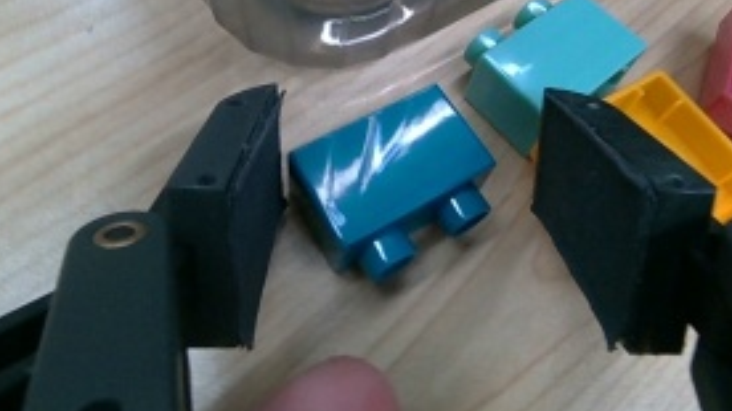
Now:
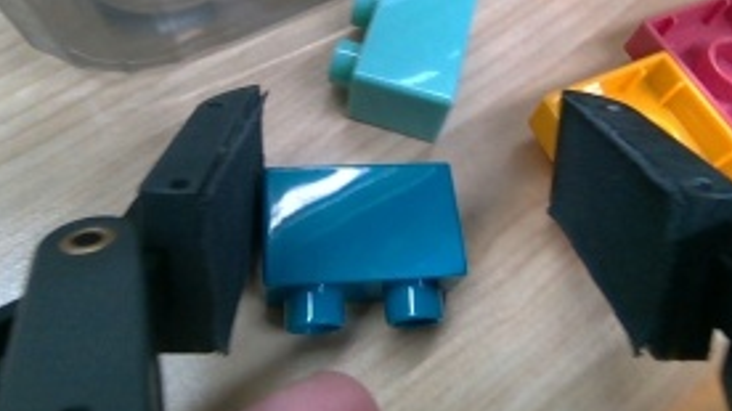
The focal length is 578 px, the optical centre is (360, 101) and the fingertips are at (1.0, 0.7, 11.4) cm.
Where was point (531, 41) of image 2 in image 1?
[683, 26]
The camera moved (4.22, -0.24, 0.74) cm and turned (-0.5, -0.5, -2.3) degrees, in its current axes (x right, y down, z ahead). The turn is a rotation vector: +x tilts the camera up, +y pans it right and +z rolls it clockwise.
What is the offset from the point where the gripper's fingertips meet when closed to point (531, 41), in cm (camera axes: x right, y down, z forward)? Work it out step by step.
Match in image 1: (683, 26)
Lens distortion: small
With the camera's turn undone = (683, 26) rotated by (0.5, 0.5, 2.3) degrees = (693, 34)
Shift in x = 693 − 531 = 162 px
Pixels from centre = 693 − 360 = 333 px
Depth = (focal length × move right − pixels from centre × move ahead) / shift = (578 × 4.22 − 333 × 0.74) / 162 = (2439.16 − 246.42) / 162 = 2192.74 / 162 = 13.5 cm
Right of the camera = (x − centre x) × depth / focal length = (531 − 360) × 13.5 / 578 = 4.0 cm
Down from the camera = (y − centre y) × depth / focal length = (41 − 101) × 13.5 / 578 = -1.4 cm
Offset = (right, down, depth) − fingertips = (4.0, -1.4, 13.5) − (1.0, 0.7, 11.4) = (3.0, -2.1, 2.1) cm
Between the fingers? no
